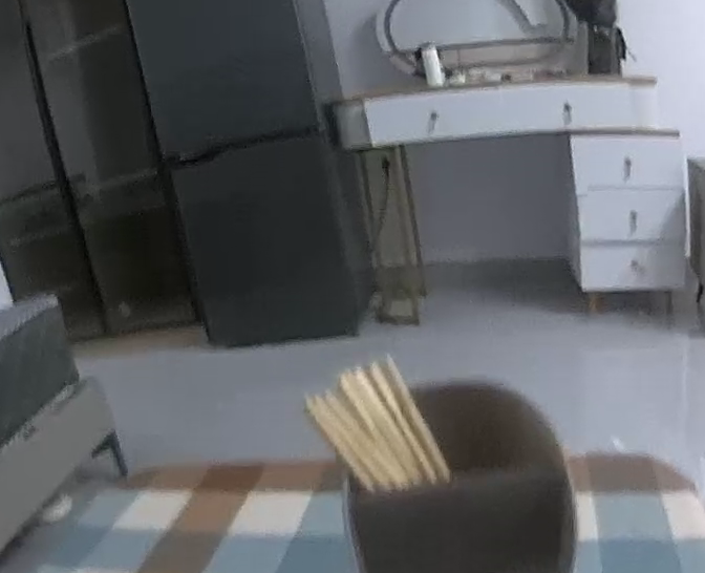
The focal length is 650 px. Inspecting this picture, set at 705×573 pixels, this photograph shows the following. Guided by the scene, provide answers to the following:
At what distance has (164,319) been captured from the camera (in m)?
2.189

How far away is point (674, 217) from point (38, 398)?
1.729 meters

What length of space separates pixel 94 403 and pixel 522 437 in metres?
1.133

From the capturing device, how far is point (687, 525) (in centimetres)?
44.2

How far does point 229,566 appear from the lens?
0.473 meters

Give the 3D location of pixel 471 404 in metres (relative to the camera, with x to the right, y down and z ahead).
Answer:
(0.061, 0.059, 0.325)

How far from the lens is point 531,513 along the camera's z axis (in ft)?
0.968

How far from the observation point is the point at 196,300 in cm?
203.0

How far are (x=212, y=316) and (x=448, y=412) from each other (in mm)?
1766

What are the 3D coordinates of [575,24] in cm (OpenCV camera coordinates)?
(75.6, -94.0, 201.7)

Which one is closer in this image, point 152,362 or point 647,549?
point 647,549

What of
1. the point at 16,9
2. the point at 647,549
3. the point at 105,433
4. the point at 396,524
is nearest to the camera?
the point at 396,524

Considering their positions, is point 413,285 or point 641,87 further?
point 413,285

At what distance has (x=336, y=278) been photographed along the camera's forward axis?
1948 millimetres

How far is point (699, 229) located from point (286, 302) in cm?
127.5

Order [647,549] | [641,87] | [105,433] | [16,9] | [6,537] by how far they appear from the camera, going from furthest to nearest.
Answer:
[16,9], [641,87], [105,433], [6,537], [647,549]

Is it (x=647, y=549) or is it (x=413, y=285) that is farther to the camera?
(x=413, y=285)

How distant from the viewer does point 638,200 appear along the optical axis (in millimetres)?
1769

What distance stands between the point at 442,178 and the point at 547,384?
104.4 cm

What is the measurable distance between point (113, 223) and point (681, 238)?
1.799m

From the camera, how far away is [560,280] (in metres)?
2.264

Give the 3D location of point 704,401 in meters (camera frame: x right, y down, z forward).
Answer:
(0.822, 0.211, 1.339)

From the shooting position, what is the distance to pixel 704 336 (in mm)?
1687
